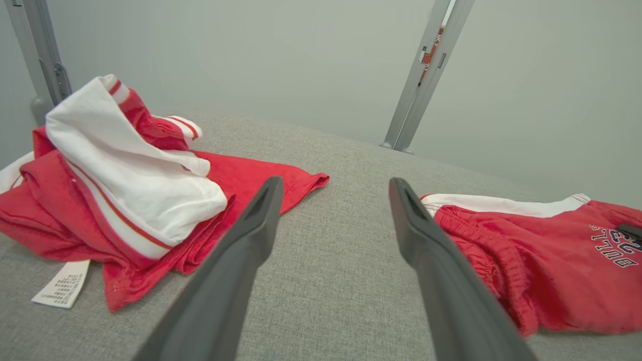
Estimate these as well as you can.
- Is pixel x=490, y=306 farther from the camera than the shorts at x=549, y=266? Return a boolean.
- false
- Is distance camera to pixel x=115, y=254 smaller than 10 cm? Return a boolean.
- false
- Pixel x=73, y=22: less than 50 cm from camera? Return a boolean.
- false
